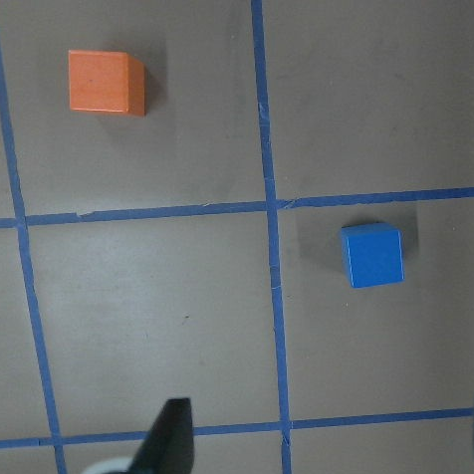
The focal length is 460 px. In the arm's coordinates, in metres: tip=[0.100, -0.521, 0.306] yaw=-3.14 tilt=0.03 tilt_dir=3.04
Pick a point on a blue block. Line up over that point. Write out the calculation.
Blue block: at (371, 246)
Going straight down, the gripper lands at: (299, 262)
Error right in the picture ≈ 0.063 m
Error up in the picture ≈ 0.021 m
Picture right, in the arm's axes = (cos(yaw), sin(yaw)) = (cos(-3.14), sin(-3.14)) = (-1.000, -0.002)
Picture up, in the arm's axes = (-sin(yaw), cos(yaw)) = (0.002, -1.000)
Move = error right * picture right + error up * picture up = 0.063 * (-1.000, -0.002) + 0.021 * (0.002, -1.000) = (-0.063, -0.021) m
New position = tip + move = (0.100, -0.521) + (-0.063, -0.021) = (0.037, -0.542) m
Distance to move = sqrt((-0.063)^2 + (-0.021)^2) = 0.066 m
Lined up before the move (within 0.02 m)? 0.066 >= 0.02, so no
